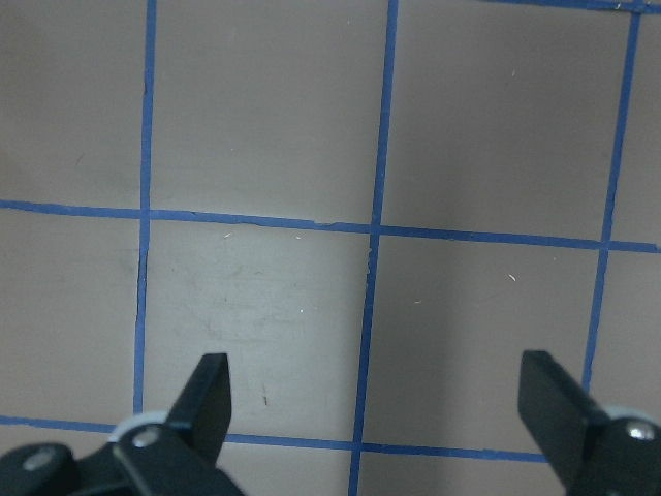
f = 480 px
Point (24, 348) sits 517 millimeters from the camera.
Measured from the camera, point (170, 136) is 494 millimeters away.
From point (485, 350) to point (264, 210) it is 278 millimeters.
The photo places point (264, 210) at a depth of 502 millimeters.
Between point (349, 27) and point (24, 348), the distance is 481 millimeters.
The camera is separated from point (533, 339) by 514 millimeters.
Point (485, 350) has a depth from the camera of 516 millimeters.
